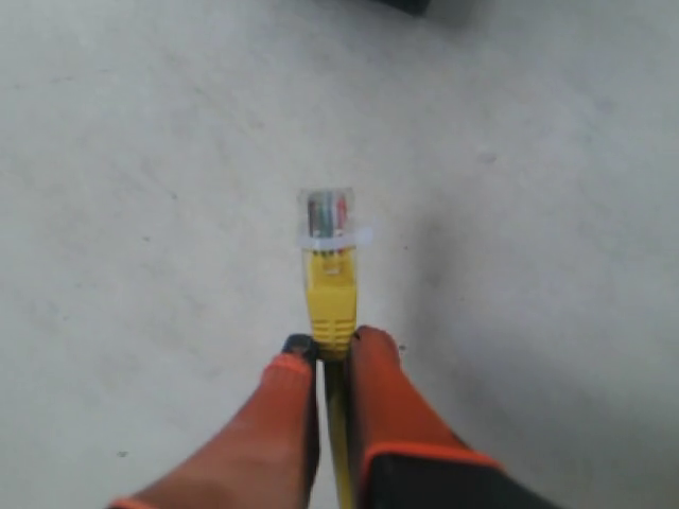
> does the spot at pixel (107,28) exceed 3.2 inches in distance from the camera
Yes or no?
yes
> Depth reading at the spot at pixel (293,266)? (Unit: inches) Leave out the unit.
6.4
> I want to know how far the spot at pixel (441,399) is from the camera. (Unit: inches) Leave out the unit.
6.6
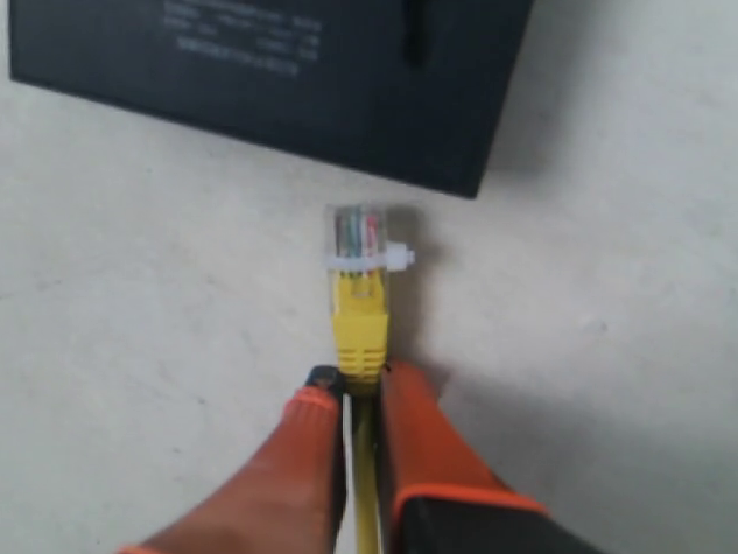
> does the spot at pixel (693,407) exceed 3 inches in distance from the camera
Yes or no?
yes
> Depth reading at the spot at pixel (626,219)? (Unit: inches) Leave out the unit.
4.2
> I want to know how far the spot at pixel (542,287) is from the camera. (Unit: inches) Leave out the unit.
4.6
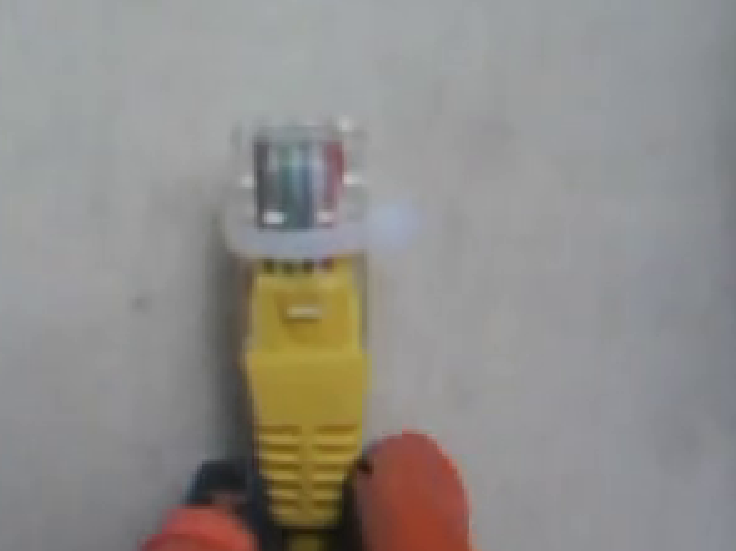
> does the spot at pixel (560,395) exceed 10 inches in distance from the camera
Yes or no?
no
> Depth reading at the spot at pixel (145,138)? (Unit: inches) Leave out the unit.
4.7
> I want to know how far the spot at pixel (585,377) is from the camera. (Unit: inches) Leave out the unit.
5.3
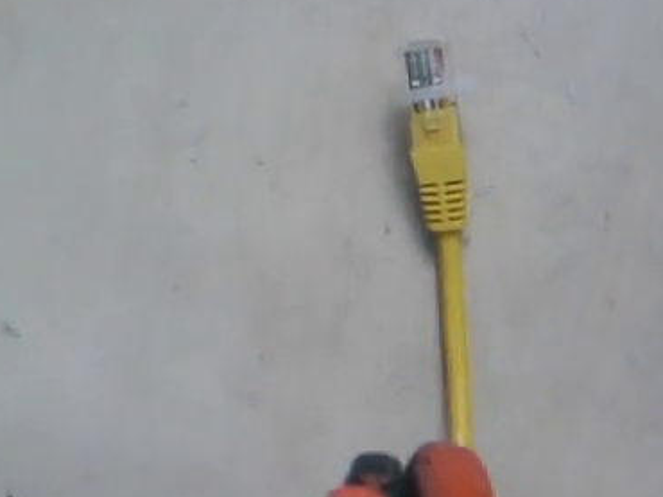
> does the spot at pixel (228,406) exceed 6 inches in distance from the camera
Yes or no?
yes
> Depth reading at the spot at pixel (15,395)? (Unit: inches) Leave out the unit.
8.4
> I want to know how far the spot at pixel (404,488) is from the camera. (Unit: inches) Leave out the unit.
4.1
